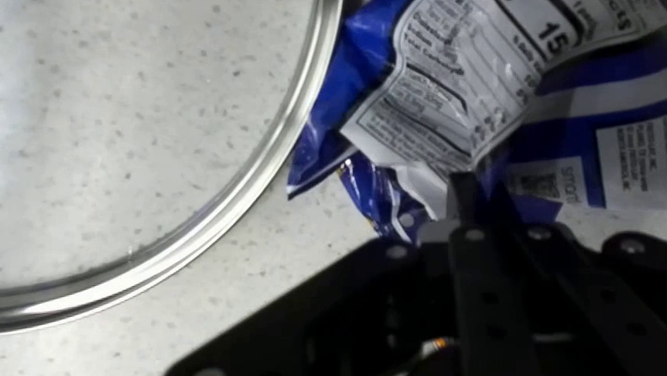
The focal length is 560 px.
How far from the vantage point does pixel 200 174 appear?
20.9 centimetres

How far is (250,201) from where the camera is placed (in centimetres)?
21.2

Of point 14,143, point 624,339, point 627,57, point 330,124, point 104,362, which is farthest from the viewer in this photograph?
point 104,362

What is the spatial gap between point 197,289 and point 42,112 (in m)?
0.08

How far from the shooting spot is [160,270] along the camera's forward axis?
0.22 meters

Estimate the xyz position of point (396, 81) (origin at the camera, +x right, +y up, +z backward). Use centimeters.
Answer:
(1.8, 3.1, -16.2)

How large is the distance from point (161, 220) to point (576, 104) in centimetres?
14.9

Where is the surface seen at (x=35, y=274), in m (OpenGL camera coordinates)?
(-0.110, -0.031, -0.221)

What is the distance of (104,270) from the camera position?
221 mm

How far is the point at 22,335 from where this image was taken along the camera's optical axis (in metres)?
0.23

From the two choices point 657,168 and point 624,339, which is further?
point 657,168

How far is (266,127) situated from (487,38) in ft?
0.29

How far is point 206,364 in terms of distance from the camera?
0.09 metres

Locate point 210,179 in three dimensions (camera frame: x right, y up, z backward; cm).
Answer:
(-4.5, 0.3, -20.9)

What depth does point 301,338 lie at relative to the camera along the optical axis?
0.10 m

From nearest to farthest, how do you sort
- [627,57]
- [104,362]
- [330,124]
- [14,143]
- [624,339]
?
1. [624,339]
2. [627,57]
3. [330,124]
4. [14,143]
5. [104,362]

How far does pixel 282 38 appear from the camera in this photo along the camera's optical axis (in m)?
0.19

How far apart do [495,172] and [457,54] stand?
34mm

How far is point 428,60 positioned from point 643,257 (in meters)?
0.08

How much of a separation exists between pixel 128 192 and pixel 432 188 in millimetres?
114

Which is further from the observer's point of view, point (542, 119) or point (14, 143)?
point (14, 143)

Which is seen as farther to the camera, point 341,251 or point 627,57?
point 341,251

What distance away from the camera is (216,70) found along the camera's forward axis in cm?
19.6
